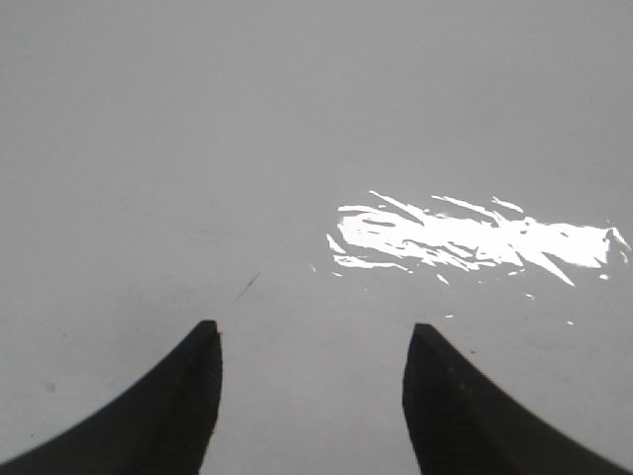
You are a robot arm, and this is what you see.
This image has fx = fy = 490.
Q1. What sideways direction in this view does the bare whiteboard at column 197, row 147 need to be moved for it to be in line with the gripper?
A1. right

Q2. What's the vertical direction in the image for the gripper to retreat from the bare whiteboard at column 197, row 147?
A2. down

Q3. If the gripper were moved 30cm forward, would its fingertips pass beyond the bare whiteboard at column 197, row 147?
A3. Yes.

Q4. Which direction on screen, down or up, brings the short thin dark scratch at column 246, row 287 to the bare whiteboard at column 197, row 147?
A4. up

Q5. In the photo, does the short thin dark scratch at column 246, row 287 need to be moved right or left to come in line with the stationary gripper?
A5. right

